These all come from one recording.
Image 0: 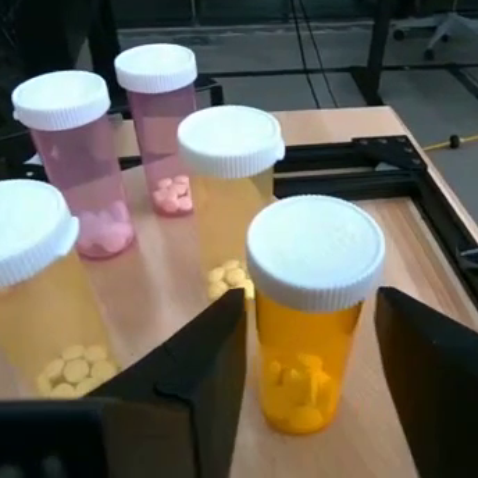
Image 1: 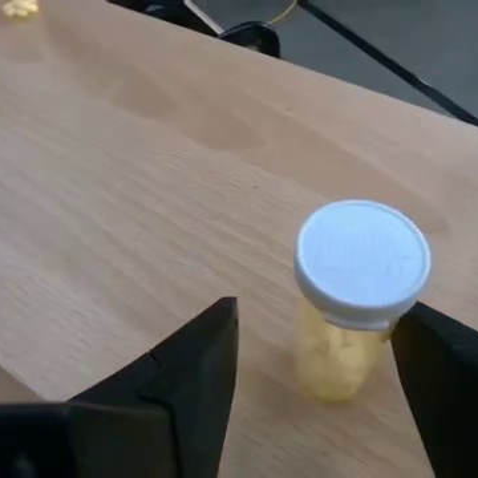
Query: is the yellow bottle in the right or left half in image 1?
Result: Right
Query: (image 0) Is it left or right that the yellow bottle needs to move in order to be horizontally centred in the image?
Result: Left
